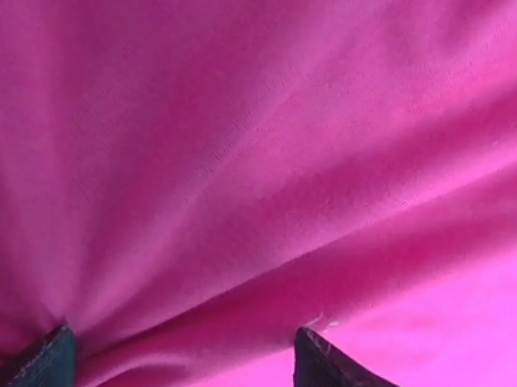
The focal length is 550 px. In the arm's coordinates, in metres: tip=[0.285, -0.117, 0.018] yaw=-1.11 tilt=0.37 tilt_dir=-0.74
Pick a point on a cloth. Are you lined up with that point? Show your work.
Cloth: pixel (186, 142)
Where the gripper would land: (180, 339)
Offset right in the image: about 0.003 m
Offset up in the image: about 0.056 m
Image right, in the arm's axes = (cos(yaw), sin(yaw)) = (cos(-1.11), sin(-1.11)) = (0.445, -0.896)
Image up, in the arm's axes = (-sin(yaw), cos(yaw)) = (0.896, 0.445)
Move = offset right * image right + offset up * image up = 0.003 * (0.445, -0.896) + 0.056 * (0.896, 0.445) = (0.052, 0.022) m
New position = tip + move = (0.285, -0.117) + (0.052, 0.022) = (0.337, -0.095) m
Length of the move = sqrt(0.052^2 + 0.022^2) = 0.056 m
Lined up (within 0.02 m)? 0.056 >= 0.02, so no
